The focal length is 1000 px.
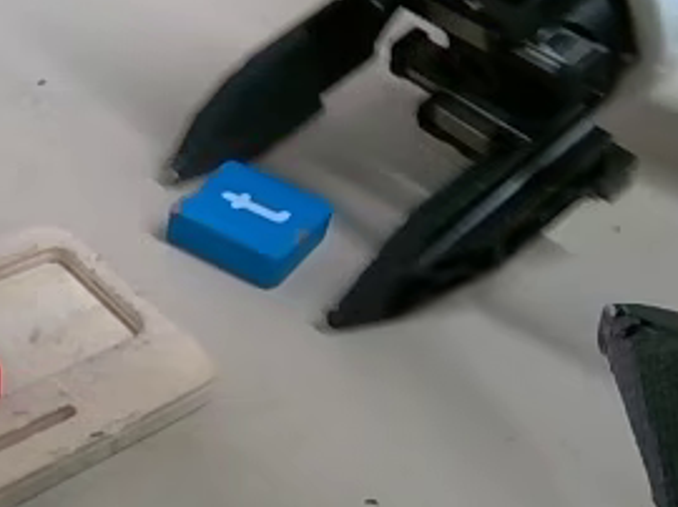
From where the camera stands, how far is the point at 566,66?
0.780ft

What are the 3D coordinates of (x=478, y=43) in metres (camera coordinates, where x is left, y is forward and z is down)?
(-0.033, 0.250, -0.051)

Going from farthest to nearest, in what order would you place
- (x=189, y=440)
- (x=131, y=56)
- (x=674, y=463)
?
(x=131, y=56), (x=189, y=440), (x=674, y=463)

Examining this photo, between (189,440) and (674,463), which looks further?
(189,440)

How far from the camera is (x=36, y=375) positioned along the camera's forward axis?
0.187 metres

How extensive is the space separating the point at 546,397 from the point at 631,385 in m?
0.120

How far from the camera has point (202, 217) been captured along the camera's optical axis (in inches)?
9.08

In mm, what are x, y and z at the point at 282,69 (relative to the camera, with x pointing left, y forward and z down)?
(16, 269, -50)

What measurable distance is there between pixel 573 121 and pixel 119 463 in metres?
0.134

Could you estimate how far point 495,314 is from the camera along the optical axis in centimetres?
24.1

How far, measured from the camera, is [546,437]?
21.1cm

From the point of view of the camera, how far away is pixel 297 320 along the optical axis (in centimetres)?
22.3

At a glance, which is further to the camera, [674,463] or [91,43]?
[91,43]

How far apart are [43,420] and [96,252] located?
54 mm

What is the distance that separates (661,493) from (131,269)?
0.149 m

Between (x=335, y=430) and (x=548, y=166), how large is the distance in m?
0.084

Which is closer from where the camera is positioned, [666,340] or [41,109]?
[666,340]

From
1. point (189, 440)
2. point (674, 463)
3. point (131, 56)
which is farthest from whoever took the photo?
point (131, 56)

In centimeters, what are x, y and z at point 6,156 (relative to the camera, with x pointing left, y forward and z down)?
(8.5, 24.7, -2.5)

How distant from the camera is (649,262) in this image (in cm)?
27.5

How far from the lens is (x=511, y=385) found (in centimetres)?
22.2

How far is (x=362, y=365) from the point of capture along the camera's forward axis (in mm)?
216
